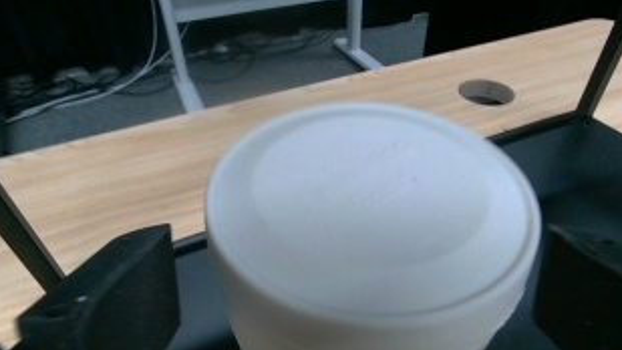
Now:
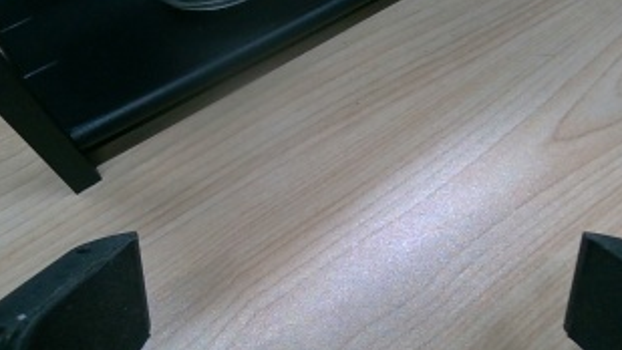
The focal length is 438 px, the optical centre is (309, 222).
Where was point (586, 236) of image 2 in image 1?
on the gripper
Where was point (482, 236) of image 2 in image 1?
out of view
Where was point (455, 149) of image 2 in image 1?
out of view
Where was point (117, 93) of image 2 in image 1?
out of view
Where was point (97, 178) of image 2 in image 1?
out of view
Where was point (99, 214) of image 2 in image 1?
out of view
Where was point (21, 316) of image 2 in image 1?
on the gripper
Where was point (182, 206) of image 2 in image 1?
out of view
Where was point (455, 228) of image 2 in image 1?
out of view
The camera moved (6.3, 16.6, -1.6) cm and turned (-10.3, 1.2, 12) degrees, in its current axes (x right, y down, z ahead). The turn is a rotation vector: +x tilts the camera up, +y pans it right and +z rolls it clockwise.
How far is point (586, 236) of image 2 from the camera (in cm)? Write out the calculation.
Same point in image 1: it moves with the camera, so can't triangulate
Depth: about 8.0 cm
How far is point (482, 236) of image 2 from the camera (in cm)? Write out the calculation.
Same point in image 1: out of view, so can't triangulate
Depth: about 12.1 cm
